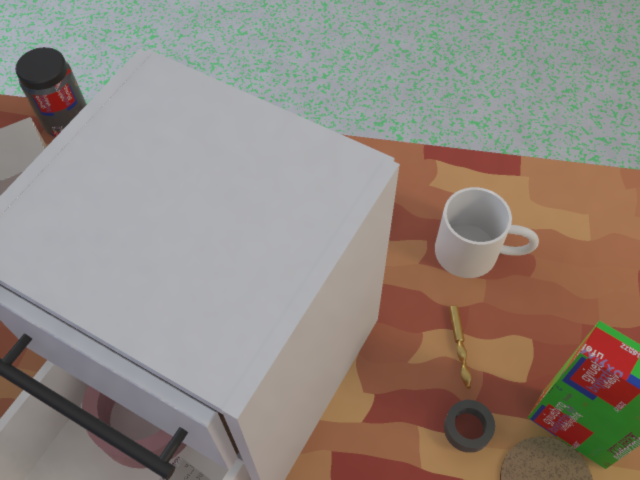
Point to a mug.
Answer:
[477,225]

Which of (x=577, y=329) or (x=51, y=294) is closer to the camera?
(x=51, y=294)

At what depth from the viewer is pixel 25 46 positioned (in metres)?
2.25

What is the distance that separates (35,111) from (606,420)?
0.74 m

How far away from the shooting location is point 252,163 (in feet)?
1.83

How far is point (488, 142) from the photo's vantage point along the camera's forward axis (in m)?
2.04

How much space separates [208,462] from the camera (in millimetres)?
718

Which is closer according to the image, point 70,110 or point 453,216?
point 453,216

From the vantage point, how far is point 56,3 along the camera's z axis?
2.34 m

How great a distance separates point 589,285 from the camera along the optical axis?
828mm

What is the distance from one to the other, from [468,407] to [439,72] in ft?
5.24

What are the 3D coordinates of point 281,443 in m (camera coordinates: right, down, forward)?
(-0.033, 0.175, 0.624)

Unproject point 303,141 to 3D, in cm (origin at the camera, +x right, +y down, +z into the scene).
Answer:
(-1.3, -7.7, 56.9)

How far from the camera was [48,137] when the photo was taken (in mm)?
944

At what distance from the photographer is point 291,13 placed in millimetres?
2305

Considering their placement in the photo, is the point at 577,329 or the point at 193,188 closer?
the point at 193,188

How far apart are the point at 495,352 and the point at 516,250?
120mm

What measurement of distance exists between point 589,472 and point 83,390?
0.52 meters
